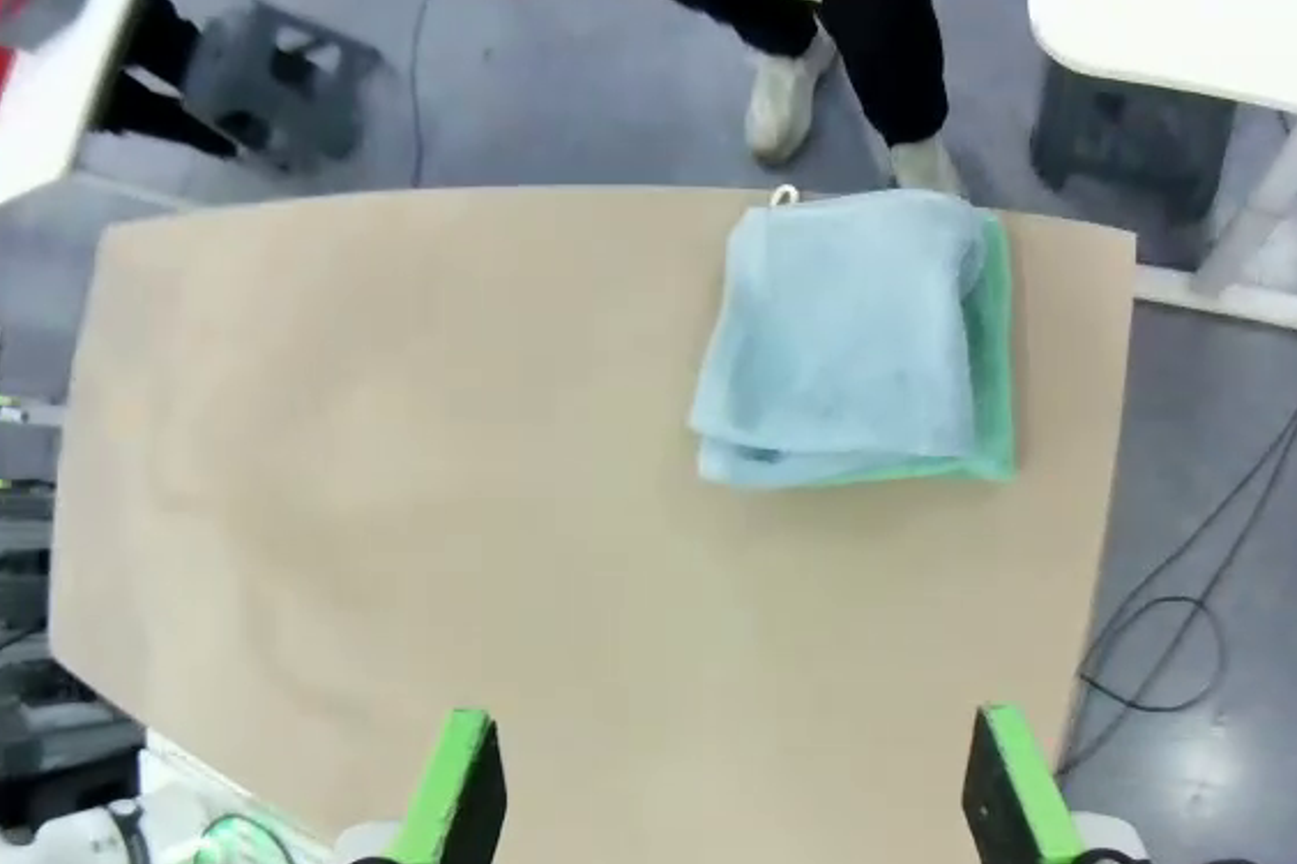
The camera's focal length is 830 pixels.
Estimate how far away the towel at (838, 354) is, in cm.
52.3
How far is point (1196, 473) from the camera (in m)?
1.235
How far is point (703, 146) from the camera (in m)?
1.546
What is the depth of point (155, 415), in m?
0.804
